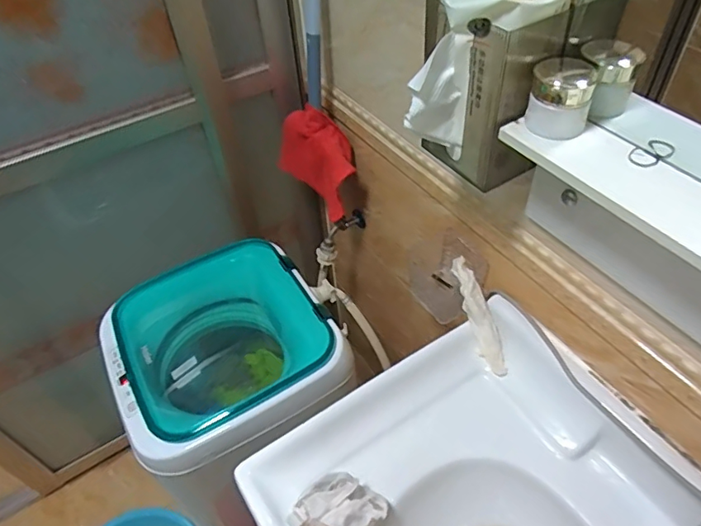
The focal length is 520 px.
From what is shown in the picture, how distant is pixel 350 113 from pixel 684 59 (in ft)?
5.748

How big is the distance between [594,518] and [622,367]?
0.696 feet

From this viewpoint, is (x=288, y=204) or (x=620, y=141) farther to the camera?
(x=288, y=204)

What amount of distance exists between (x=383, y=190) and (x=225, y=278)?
0.387 meters

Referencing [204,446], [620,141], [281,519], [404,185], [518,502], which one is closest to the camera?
[620,141]

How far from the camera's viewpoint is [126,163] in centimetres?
106.8

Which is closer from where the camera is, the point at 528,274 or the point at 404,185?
the point at 528,274

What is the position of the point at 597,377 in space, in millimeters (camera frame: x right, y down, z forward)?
(349, 162, 721)

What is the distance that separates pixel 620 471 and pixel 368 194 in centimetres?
73.3

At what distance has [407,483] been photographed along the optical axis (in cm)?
72.7

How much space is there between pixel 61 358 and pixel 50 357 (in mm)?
24

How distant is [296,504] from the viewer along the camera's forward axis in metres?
0.675

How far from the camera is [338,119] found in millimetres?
1100

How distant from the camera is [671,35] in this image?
6.844 ft

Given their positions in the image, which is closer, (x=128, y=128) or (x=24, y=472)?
(x=128, y=128)

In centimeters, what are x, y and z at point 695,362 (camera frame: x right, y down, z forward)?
(38.7, 11.2, 56.8)

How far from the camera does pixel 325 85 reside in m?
1.054

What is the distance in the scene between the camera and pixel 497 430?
766mm

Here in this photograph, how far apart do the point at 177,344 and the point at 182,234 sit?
0.339 m

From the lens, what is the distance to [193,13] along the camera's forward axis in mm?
964

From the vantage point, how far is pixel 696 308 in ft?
2.538

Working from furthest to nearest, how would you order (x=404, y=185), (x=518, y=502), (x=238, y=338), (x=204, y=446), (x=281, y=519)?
1. (x=238, y=338)
2. (x=404, y=185)
3. (x=204, y=446)
4. (x=518, y=502)
5. (x=281, y=519)

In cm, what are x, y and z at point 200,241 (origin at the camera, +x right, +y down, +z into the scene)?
(-38.9, -5.6, 135.4)
